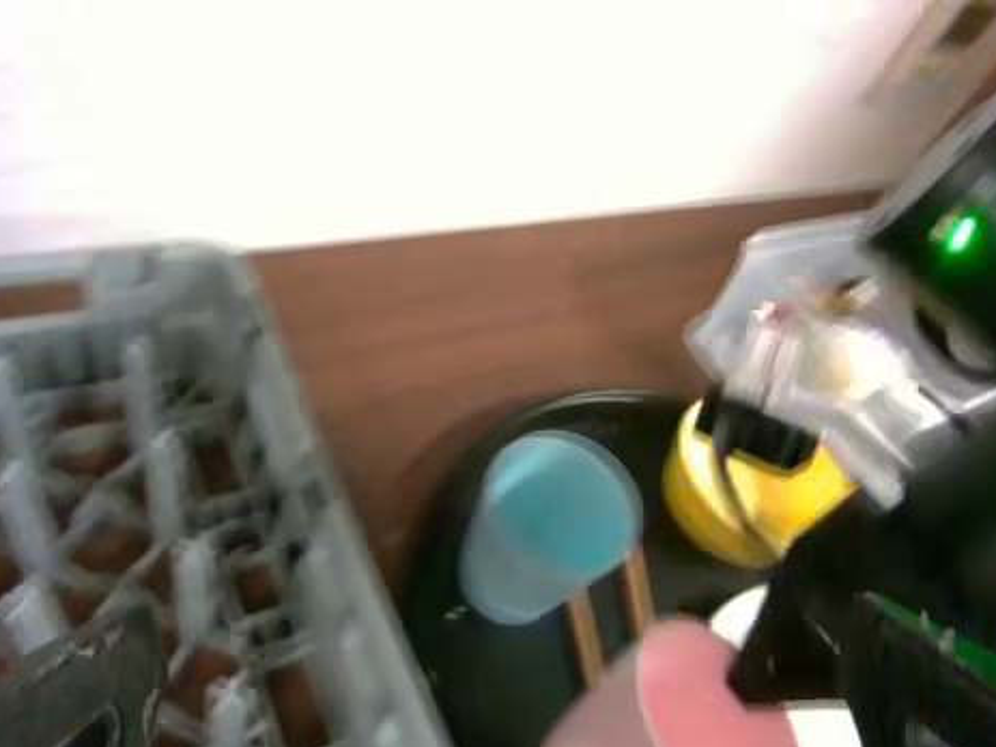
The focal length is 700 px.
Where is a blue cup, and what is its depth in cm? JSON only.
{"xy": [556, 526], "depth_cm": 38.2}
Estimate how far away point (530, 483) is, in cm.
37.2
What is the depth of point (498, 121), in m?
0.531
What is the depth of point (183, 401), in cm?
39.6
